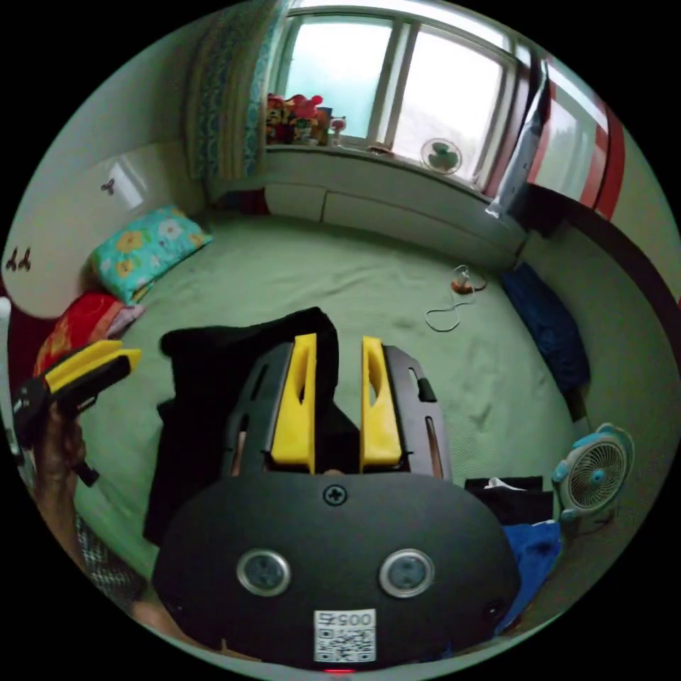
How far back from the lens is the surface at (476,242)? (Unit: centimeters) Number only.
108.8
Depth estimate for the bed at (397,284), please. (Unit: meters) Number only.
0.843
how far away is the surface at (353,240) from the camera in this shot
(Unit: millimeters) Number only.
1069
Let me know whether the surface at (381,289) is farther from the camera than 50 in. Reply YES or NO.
NO
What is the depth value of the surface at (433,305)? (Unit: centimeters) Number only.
78.4
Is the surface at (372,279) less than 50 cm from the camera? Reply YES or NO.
NO
